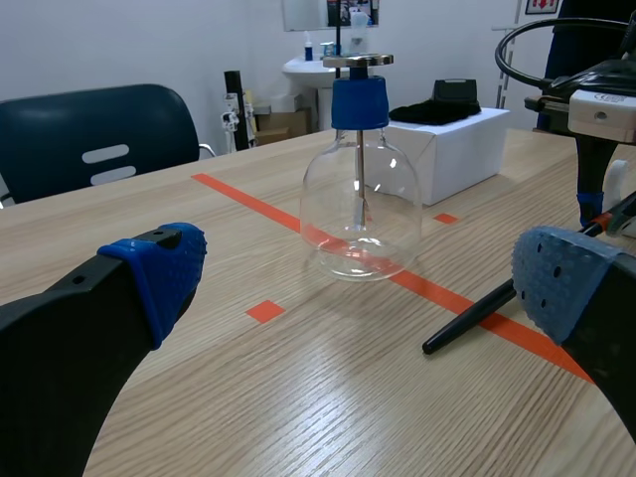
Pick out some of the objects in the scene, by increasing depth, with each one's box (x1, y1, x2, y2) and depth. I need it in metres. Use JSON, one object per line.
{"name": "black stick", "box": [422, 223, 603, 355], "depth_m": 0.245}
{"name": "clear glass bottle", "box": [300, 129, 421, 281], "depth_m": 0.264}
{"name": "white box", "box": [383, 108, 509, 206], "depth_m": 0.409}
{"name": "dark blue chair", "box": [0, 84, 215, 204], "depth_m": 0.836}
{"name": "white sink", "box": [282, 57, 350, 130], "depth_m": 2.230}
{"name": "cardboard box", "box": [255, 127, 291, 146], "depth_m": 2.369}
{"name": "white box", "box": [270, 94, 302, 113], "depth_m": 2.527}
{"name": "cardboard box", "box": [257, 108, 313, 138], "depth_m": 2.569}

